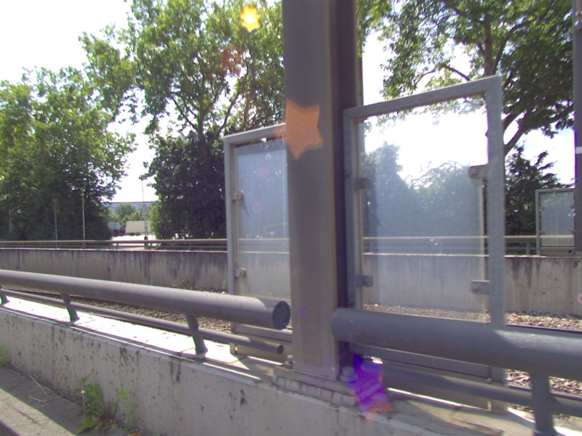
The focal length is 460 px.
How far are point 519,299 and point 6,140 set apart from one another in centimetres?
4764

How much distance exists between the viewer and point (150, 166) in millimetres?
34455

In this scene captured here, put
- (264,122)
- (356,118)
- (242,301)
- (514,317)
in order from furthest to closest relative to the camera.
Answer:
(242,301), (514,317), (264,122), (356,118)

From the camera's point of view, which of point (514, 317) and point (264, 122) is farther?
point (514, 317)

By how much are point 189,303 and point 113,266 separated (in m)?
7.26

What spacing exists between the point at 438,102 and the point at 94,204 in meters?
47.1

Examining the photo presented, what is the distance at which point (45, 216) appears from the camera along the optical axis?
47.0 m

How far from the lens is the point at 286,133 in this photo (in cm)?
241

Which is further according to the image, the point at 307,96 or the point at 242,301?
the point at 242,301

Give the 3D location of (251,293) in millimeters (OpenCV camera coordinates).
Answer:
(-1184, 2208, 13601)

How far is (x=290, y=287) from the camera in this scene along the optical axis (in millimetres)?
12811

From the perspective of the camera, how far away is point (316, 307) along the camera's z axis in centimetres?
1101

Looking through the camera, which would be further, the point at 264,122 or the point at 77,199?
the point at 77,199

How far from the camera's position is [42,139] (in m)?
47.4

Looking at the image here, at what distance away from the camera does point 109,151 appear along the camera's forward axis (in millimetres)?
47558

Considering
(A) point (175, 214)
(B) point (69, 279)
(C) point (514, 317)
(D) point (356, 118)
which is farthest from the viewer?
(A) point (175, 214)

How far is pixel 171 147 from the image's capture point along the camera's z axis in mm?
31884

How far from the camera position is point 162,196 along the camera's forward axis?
3250 cm

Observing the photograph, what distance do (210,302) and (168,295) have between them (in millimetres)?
2906

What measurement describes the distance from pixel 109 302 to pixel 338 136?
1248 centimetres

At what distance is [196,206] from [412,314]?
23.3 m

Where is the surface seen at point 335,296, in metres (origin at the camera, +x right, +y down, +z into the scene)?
(1.15, 1.98, 11.88)

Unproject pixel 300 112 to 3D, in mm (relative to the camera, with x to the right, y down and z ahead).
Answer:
(40, -474, 2131)
